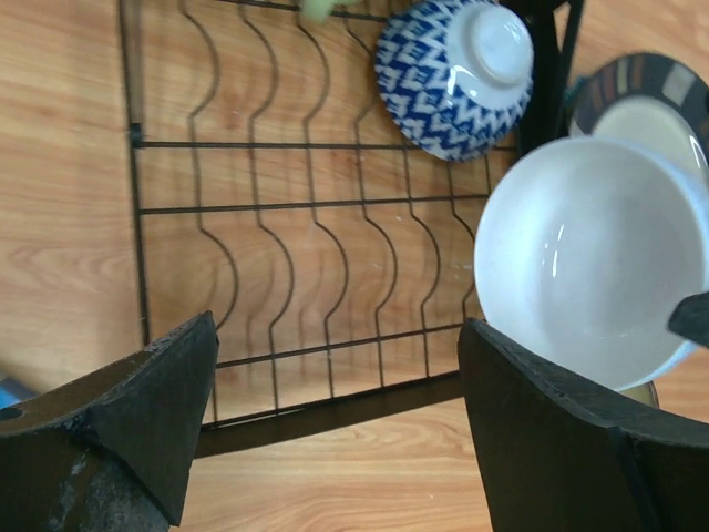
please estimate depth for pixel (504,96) about 12 inches
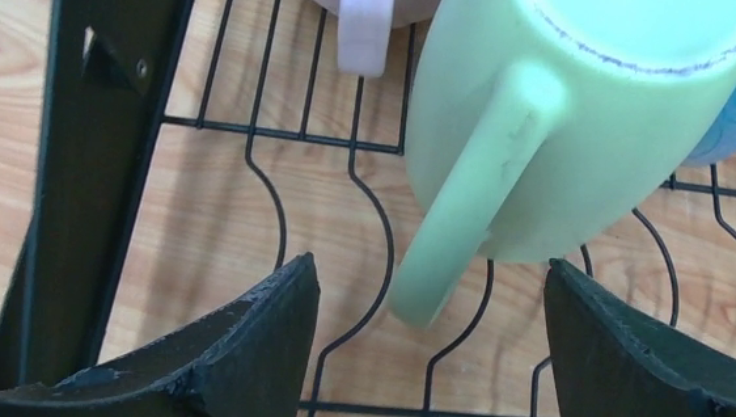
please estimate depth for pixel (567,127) about 4 inches
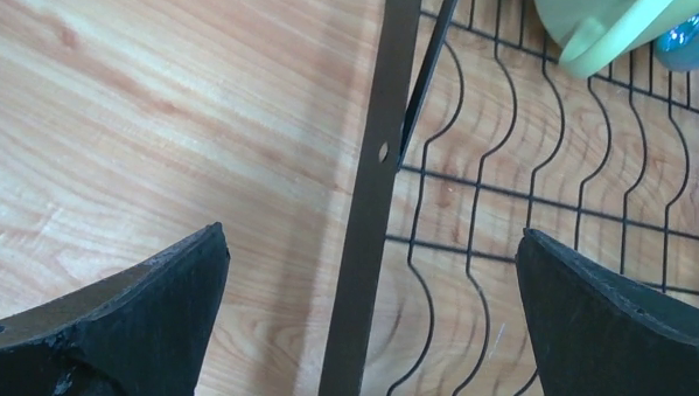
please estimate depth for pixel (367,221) about 9 inches
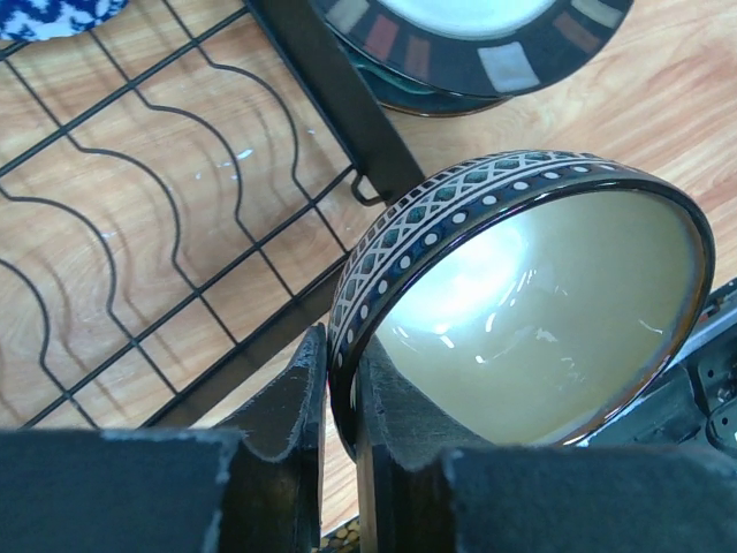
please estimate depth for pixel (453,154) about 12 inches
